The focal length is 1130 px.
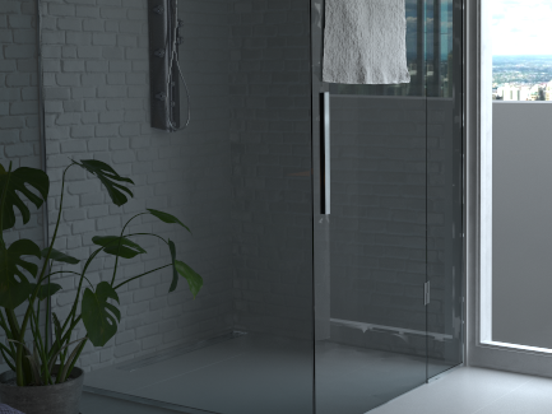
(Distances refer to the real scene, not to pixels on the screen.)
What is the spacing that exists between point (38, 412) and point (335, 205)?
127cm

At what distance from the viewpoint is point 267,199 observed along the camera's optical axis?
13.7 feet

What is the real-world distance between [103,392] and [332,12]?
1897 millimetres

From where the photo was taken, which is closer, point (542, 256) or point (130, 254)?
point (130, 254)

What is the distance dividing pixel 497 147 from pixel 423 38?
2.16 feet

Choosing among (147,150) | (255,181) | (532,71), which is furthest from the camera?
(532,71)

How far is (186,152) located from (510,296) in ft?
5.39

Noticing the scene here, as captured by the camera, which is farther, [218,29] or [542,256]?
[542,256]

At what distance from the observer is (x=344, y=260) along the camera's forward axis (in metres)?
4.25

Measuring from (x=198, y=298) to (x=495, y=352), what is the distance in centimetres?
144

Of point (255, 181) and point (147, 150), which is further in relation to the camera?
point (147, 150)

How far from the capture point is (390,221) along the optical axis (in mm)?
4507

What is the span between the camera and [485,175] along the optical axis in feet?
16.4

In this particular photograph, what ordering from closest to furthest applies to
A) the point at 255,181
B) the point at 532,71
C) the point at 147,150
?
the point at 255,181, the point at 147,150, the point at 532,71

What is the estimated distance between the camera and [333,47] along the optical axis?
4.08 metres

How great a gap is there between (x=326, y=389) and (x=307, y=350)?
18cm

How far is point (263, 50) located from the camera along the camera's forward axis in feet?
13.5

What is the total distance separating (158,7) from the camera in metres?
4.40

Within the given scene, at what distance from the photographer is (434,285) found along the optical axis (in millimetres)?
4835

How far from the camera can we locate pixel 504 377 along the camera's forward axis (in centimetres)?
489

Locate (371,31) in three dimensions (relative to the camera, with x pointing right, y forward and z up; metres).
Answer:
(0.37, 4.29, 0.68)

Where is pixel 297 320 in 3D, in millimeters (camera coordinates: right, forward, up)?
(82, 4154, -416)

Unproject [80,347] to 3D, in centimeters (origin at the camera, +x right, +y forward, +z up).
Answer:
(-70, 412, -50)
